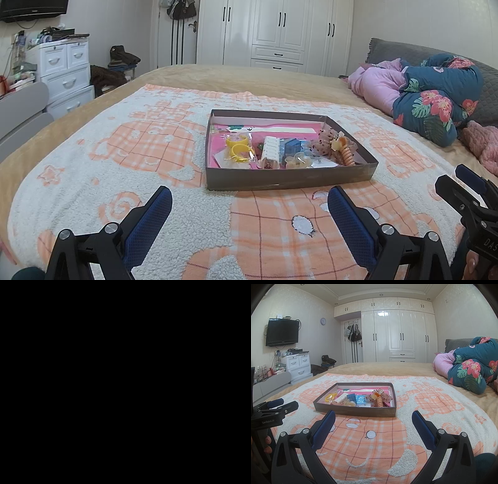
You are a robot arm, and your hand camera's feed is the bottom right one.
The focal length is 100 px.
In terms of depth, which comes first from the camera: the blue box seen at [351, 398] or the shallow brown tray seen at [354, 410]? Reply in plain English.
The shallow brown tray is closer.
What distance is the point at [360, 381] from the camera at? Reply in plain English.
Depth: 64.0 cm.
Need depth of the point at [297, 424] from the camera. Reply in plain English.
It's roughly 21.9 cm from the lens.
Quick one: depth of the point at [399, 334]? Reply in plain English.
The point at [399, 334] sits about 242.7 cm away.
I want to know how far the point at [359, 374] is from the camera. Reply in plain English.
Roughly 82.6 cm from the viewpoint.
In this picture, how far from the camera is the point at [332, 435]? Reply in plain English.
Its depth is about 20.4 cm.
